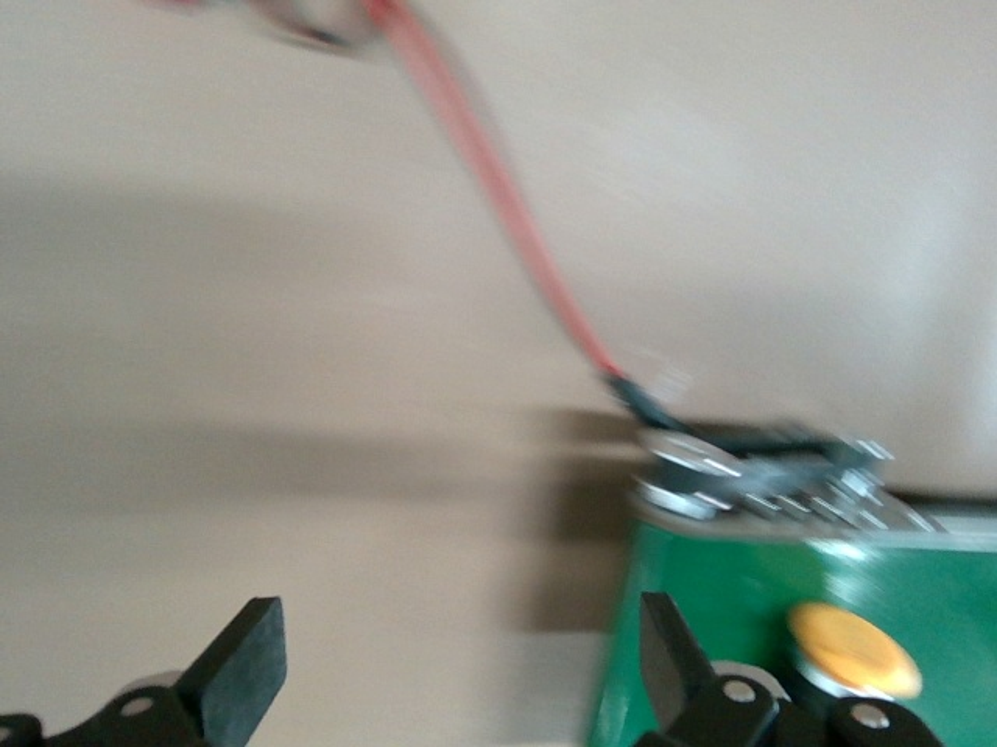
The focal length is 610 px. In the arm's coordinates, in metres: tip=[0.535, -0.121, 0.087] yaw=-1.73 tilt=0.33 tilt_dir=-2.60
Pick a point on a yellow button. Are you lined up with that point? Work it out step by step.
Yellow button: pixel (843, 645)
Spot straight below the gripper: (429, 455)
Gap right in the image ≈ 0.145 m
Gap up in the image ≈ -0.059 m
Image right, in the arm's axes = (cos(yaw), sin(yaw)) = (cos(-1.73), sin(-1.73)) = (-0.159, -0.987)
Image up, in the arm's axes = (-sin(yaw), cos(yaw)) = (0.987, -0.159)
Move = gap right · image right + gap up · image up = 0.145 · (-0.159, -0.987) + (-0.059) · (0.987, -0.159) = (-0.081, -0.134) m
Target = tip + move = (0.535, -0.121) + (-0.081, -0.134) = (0.454, -0.255) m
Distance to move = √((-0.081)² + (-0.134)²) = 0.157 m
Lined up (within 0.02 m)? 0.157 ≥ 0.02, so no
